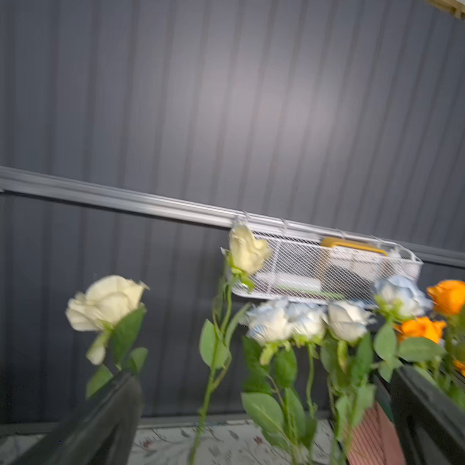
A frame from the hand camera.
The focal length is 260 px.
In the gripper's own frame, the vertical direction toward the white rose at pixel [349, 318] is down.
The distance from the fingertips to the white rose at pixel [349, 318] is 29.1 cm.
